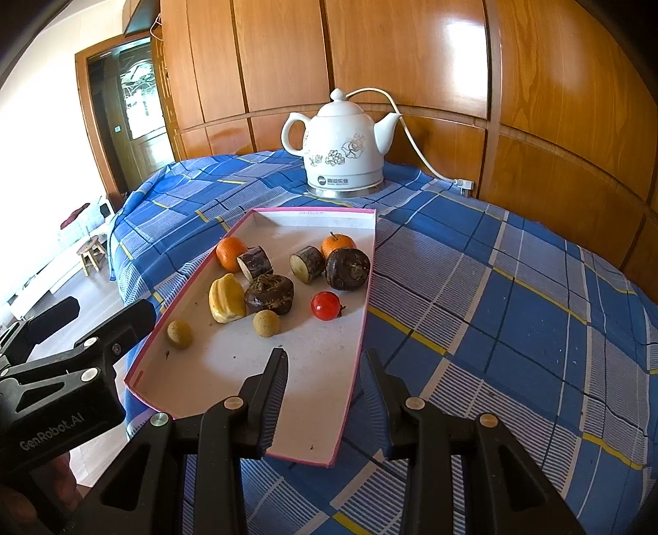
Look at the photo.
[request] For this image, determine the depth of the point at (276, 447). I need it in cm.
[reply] Around 15.0 cm
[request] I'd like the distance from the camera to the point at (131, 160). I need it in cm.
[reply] Around 277.0 cm
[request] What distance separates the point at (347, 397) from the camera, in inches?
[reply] Around 6.9 in
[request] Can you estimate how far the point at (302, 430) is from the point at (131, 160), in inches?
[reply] Around 178.3 in
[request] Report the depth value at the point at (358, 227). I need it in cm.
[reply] Around 33.6 cm
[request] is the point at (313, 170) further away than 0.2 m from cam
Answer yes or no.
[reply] Yes
